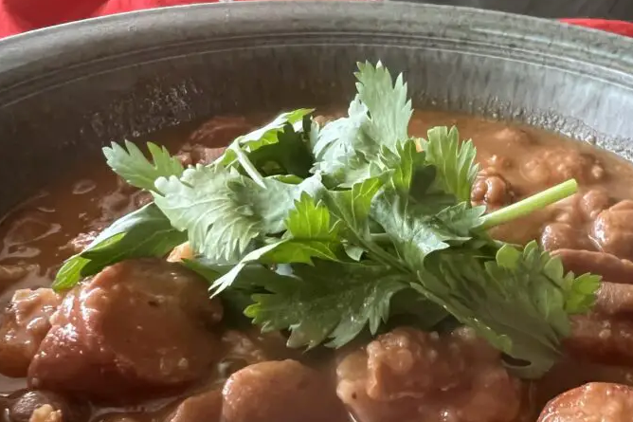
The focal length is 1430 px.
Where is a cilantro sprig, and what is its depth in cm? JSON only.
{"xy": [349, 230], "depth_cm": 20.0}
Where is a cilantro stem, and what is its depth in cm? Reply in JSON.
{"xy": [530, 205], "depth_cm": 21.0}
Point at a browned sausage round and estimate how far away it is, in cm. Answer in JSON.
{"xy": [130, 333], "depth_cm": 20.1}
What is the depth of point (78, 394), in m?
0.205
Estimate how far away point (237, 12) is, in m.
0.285
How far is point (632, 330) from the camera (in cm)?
21.6
